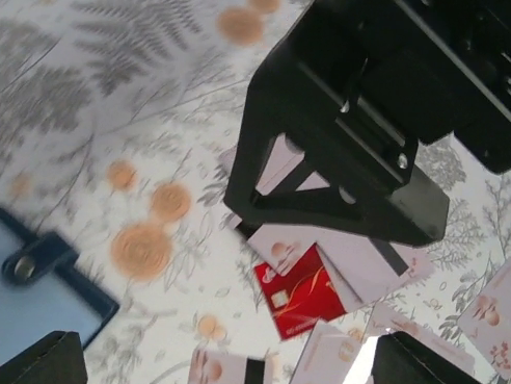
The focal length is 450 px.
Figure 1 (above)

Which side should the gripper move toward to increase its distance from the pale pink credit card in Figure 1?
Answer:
left
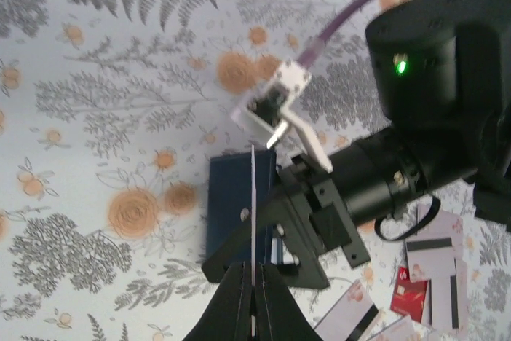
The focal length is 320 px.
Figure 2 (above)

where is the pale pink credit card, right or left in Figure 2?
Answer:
right
